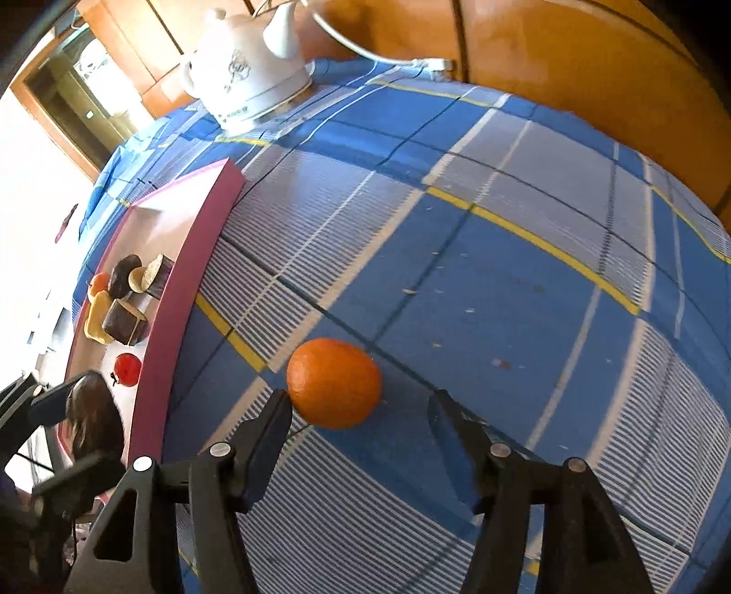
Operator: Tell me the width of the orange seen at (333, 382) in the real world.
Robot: Approximately 0.040 meters
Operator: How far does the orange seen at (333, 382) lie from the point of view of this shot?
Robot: Approximately 0.104 meters
